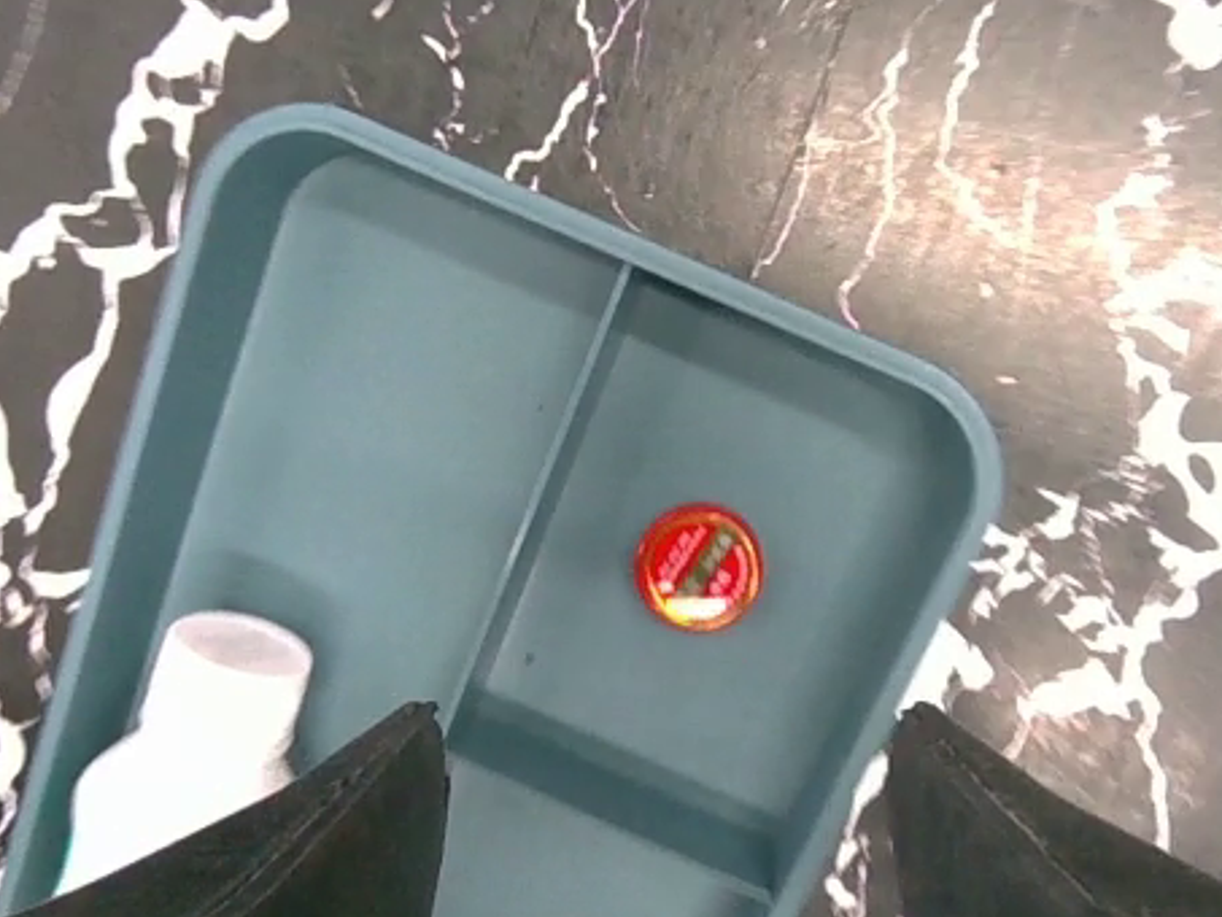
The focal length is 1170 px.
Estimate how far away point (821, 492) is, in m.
0.24
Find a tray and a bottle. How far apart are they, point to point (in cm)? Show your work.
Tray: pixel (459, 378), depth ≈ 24.2 cm
Bottle: pixel (195, 767), depth ≈ 23.3 cm
Gap in the image plane ≈ 9.4 cm
Depth gap = 24.2 − 23.3 = 0.9 cm
Total distance = √(gap in the image plane² + depth gap²) = √(9.4² + 0.9²) = 9.4 cm
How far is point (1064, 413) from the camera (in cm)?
23.0
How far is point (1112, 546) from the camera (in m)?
0.23
